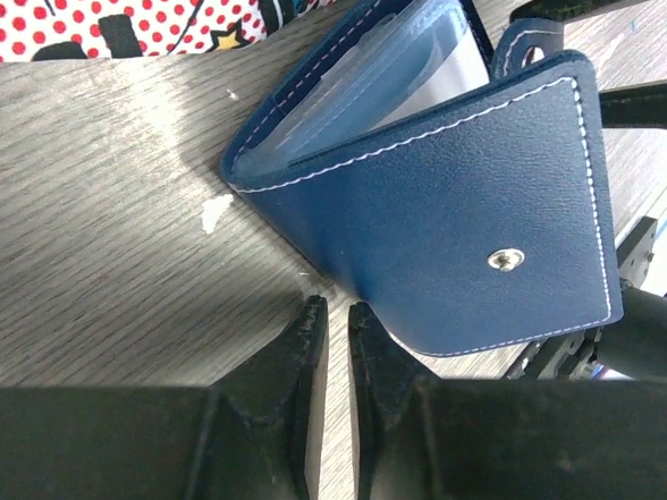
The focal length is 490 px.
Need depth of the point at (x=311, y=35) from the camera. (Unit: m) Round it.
0.12 m
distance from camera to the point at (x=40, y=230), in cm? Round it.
9 cm
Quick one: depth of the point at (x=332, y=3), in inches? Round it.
5 in
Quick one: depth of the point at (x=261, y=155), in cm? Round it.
11 cm
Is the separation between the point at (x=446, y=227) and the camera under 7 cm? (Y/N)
N
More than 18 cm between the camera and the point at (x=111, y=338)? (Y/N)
N
